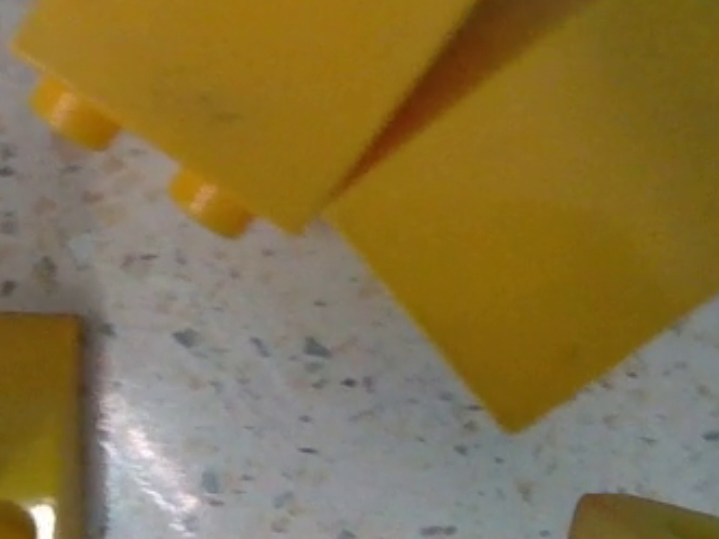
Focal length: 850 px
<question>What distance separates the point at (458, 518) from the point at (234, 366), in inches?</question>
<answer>1.6</answer>
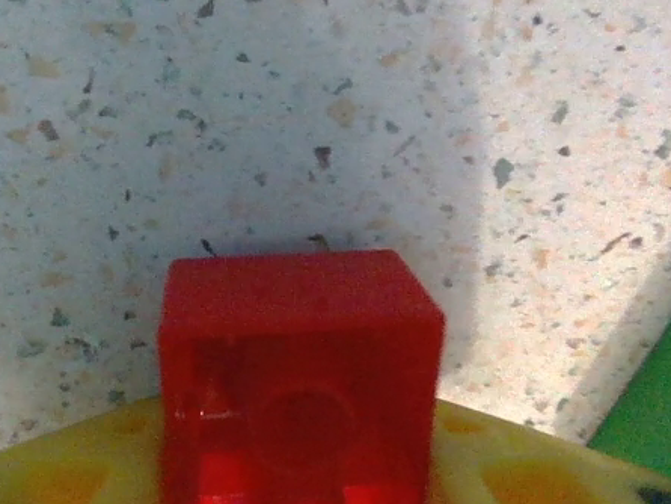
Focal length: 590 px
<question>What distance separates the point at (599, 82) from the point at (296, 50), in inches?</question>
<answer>1.8</answer>
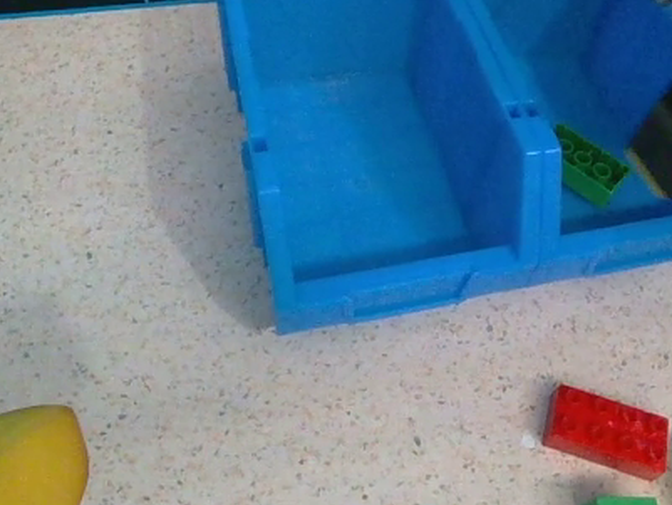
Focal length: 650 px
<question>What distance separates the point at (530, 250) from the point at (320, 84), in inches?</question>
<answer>9.1</answer>
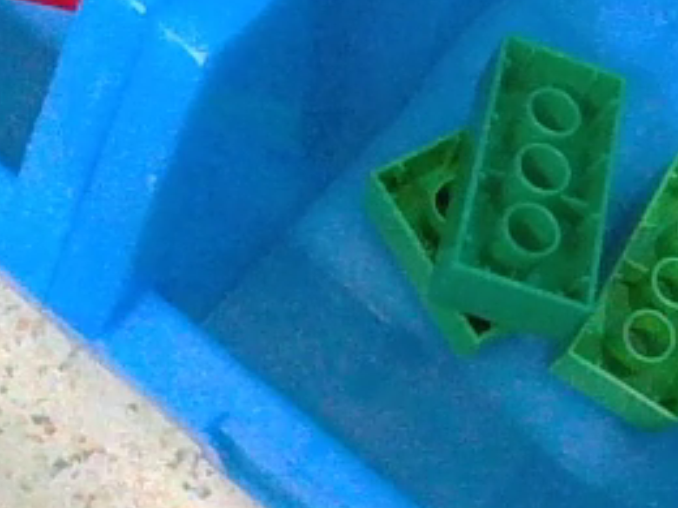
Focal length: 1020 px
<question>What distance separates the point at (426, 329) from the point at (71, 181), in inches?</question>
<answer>4.2</answer>
